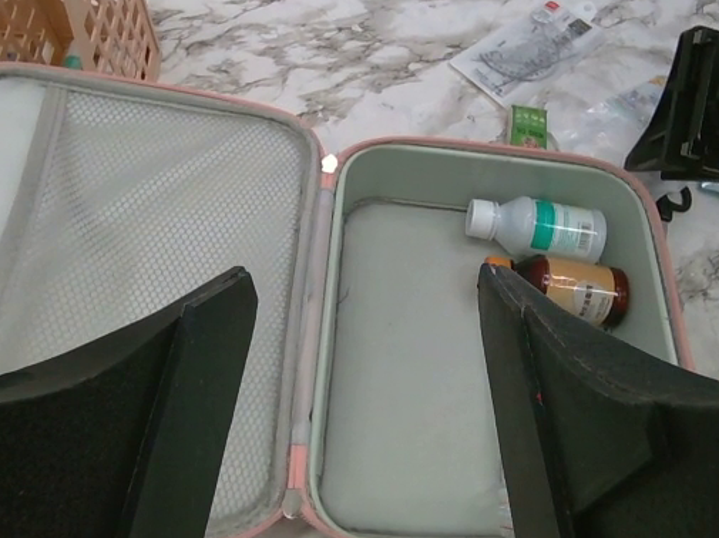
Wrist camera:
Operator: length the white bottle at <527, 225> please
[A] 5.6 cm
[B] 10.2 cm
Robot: B
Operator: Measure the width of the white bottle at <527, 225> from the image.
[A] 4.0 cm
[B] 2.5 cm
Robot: A
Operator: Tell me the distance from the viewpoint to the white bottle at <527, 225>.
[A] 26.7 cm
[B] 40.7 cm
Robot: B
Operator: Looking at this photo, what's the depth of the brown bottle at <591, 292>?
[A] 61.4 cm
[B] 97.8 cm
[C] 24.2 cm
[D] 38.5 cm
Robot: D
